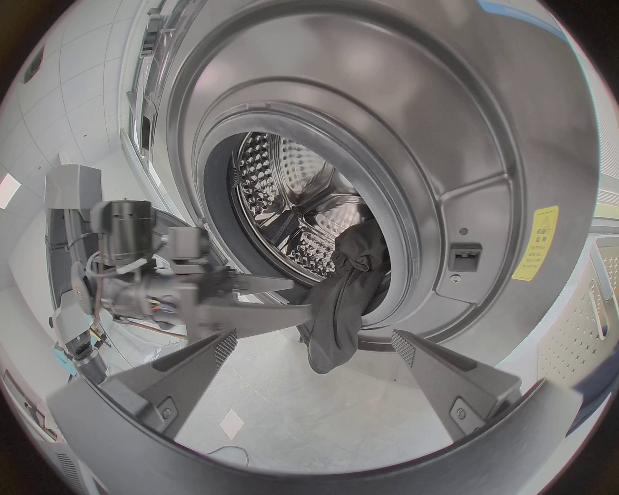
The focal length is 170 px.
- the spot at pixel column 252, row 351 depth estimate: 62.4 cm
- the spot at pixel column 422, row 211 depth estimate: 9.1 cm
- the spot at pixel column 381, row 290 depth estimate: 22.7 cm
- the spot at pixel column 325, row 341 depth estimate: 23.8 cm
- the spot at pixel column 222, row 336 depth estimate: 8.2 cm
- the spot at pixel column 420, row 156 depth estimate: 7.3 cm
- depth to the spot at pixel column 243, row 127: 10.8 cm
